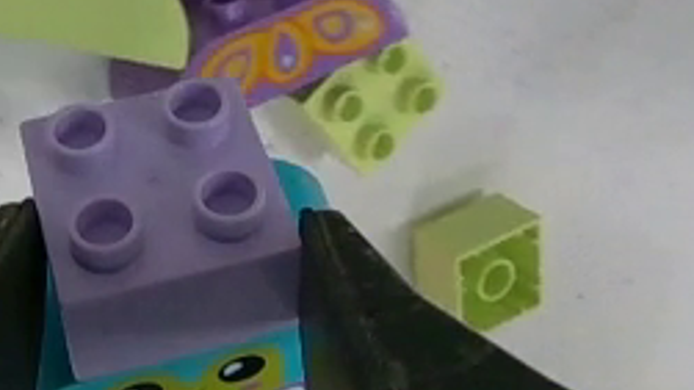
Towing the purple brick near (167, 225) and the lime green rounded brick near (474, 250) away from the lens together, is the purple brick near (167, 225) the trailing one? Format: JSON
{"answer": "yes"}
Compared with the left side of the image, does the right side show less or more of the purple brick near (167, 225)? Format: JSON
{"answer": "less"}
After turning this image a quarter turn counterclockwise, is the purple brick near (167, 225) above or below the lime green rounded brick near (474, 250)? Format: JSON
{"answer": "below"}
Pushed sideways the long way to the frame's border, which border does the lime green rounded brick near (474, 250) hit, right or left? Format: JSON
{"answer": "left"}
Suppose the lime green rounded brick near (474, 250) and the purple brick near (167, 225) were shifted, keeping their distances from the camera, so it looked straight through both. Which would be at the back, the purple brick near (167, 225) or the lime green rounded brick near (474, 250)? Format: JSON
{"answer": "the lime green rounded brick"}
